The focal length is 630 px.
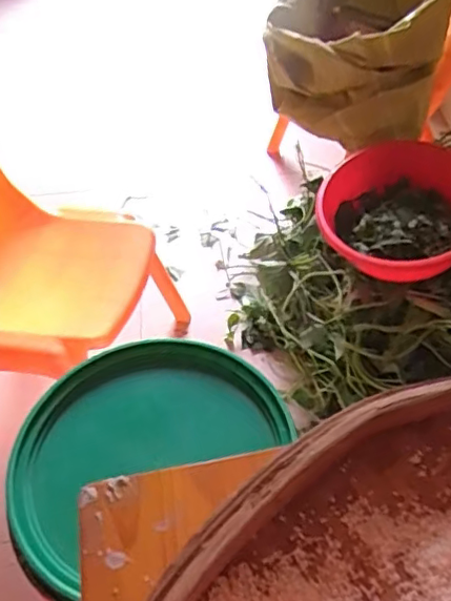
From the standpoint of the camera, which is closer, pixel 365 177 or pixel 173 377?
pixel 173 377

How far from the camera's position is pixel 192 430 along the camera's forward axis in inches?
29.60

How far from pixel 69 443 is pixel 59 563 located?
0.129m

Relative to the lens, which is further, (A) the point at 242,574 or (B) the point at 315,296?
(B) the point at 315,296

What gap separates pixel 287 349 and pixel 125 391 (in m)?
0.474

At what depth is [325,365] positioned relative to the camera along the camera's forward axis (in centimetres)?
114.8

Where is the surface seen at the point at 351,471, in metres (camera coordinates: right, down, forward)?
(0.092, 0.124, 0.455)

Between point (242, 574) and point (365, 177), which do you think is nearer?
point (242, 574)

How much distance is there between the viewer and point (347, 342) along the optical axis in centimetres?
111.9

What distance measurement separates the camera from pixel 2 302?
1.023 meters

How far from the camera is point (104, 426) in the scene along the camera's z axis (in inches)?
29.44

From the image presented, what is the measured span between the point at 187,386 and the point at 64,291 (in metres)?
0.361

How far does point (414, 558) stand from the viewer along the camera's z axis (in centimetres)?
41.6

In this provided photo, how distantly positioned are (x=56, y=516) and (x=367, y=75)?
0.980 meters

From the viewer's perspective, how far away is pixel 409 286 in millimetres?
1087

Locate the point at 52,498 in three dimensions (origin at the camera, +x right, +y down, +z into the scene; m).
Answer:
(-0.185, 0.212, 0.686)

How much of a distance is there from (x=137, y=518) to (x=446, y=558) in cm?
21.2

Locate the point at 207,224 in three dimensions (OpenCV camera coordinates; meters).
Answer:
(-0.042, -0.180, 1.488)

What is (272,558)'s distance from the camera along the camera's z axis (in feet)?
1.386

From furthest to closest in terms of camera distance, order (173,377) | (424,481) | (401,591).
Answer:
(173,377) > (424,481) > (401,591)

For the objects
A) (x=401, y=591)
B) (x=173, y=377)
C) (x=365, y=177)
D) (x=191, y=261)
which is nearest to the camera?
(x=401, y=591)

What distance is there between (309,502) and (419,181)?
2.975 ft

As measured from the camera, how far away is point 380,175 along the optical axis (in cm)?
122.4
